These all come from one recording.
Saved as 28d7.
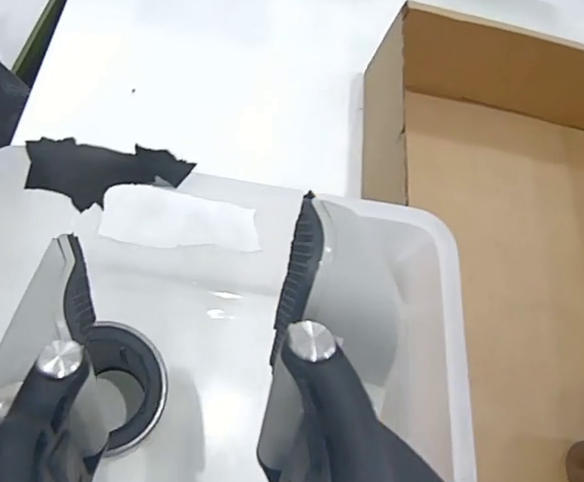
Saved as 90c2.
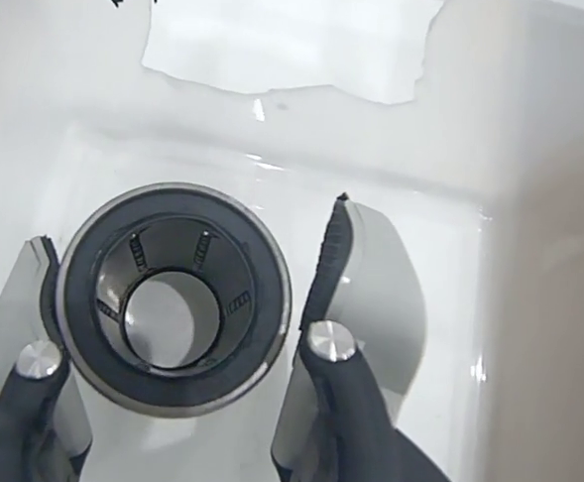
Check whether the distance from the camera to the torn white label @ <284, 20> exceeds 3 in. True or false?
True
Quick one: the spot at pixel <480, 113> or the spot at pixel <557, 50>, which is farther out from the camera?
spot at pixel <480, 113>
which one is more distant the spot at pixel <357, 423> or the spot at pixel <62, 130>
spot at pixel <62, 130>
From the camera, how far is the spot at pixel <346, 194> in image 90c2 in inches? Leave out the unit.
7.7
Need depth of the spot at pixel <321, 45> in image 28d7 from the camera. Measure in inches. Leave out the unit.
15.4
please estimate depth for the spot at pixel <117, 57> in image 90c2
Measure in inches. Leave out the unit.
5.7
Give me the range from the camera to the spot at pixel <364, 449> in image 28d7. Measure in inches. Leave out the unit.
2.9
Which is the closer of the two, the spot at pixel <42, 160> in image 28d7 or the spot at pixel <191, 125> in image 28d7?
spot at pixel <42, 160> in image 28d7
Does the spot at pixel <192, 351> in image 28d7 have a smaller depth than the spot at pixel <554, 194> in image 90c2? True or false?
False
